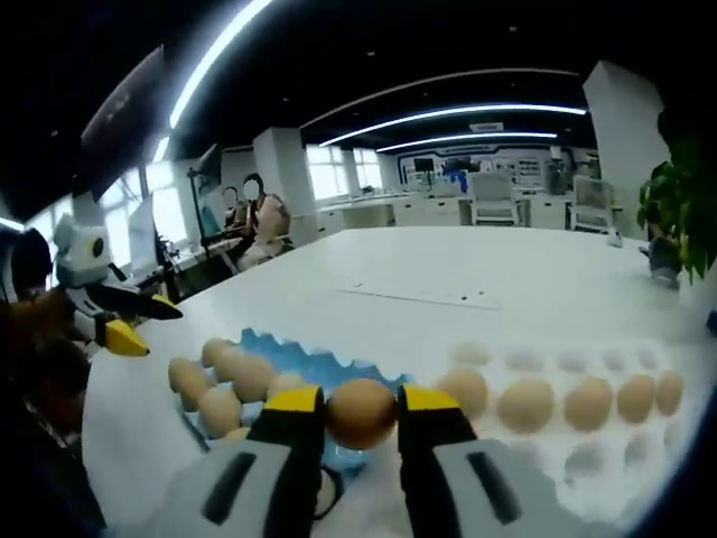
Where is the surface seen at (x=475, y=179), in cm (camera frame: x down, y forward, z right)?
(-97.8, 201.7, 114.2)

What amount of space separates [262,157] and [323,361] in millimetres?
4759

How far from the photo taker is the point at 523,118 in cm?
387.5

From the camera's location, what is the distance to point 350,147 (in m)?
5.945

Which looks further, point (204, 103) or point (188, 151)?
point (188, 151)

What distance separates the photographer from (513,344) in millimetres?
221

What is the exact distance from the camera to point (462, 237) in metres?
0.683

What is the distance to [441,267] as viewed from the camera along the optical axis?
1.568ft

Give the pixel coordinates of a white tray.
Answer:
[582, 448]

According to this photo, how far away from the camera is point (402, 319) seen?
0.321 meters

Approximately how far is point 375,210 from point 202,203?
104.52 inches

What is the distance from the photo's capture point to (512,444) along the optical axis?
95 mm

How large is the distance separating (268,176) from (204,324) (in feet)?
14.252

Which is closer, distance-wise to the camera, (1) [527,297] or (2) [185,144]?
(1) [527,297]

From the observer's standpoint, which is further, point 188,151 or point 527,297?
point 188,151

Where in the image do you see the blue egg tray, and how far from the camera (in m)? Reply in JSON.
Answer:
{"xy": [292, 360], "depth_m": 0.237}

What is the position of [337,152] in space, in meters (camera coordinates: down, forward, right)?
(-3.430, 5.825, -0.655)

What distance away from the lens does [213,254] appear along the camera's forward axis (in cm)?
186.5

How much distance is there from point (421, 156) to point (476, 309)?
714.4 cm
